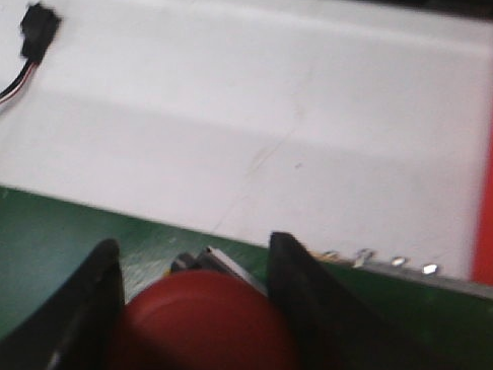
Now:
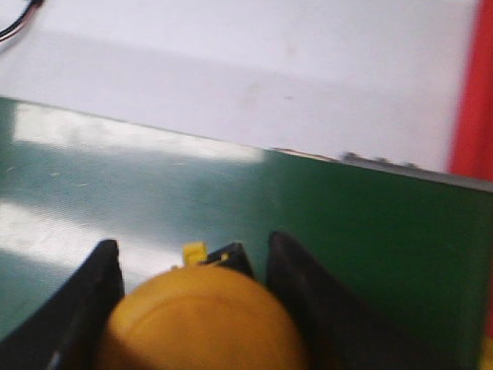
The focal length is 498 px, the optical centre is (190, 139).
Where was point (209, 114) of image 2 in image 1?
[214, 182]
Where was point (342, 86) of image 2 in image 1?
[355, 153]
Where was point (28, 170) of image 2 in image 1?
[22, 269]
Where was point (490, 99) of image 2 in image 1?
out of view
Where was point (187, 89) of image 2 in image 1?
[190, 155]
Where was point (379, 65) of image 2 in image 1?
[395, 129]
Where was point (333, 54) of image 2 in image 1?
[345, 116]
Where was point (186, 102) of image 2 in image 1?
[189, 170]
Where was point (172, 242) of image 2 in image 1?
hidden
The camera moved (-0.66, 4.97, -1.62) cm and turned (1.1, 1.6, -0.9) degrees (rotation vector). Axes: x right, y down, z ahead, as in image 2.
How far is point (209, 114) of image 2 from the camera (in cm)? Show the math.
Same point in image 1: (214, 182)
Lens distortion: small
With the camera's turn undone = (214, 182) rotated by (-1.1, -1.6, 0.9) degrees = (199, 192)
Shift in y = 192 − 114 = 78 px
Pixels from centre = 192 − 139 = 53 px
Depth = (focal length × move down − pixels from centre × move ahead) ÷ shift = (498 × 4.97 − 53 × (-1.62)) ÷ 78 = (2475.06 − (-85.86)) ÷ 78 = 2560.92 ÷ 78 = 32.8 cm
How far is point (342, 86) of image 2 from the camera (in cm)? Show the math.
Same point in image 1: (355, 153)
Lens distortion: small
With the camera's turn undone = (355, 153) rotated by (-1.1, -1.6, 0.9) degrees = (340, 165)
Shift in y = 165 − 86 = 79 px
Pixels from centre = 165 − 139 = 26 px
Depth = (focal length × move down − pixels from centre × move ahead) ÷ shift = (498 × 4.97 − 26 × (-1.62)) ÷ 79 = (2475.06 − (-42.12)) ÷ 79 = 2517.18 ÷ 79 = 31.9 cm
